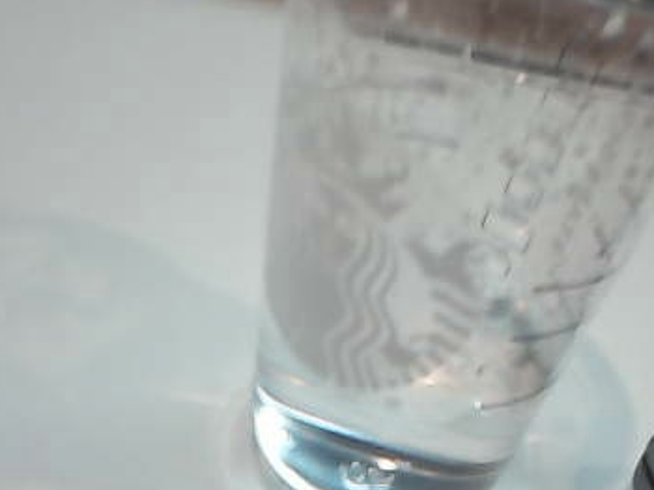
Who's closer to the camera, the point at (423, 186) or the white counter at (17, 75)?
point at (423, 186)
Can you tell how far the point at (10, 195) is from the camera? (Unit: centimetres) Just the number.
27
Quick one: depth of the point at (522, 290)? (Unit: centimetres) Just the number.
15
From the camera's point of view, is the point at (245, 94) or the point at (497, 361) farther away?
point at (245, 94)
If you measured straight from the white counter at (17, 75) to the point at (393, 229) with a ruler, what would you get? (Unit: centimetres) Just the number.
24
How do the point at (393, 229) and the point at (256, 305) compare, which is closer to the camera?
point at (393, 229)
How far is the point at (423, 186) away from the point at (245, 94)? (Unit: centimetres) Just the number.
24
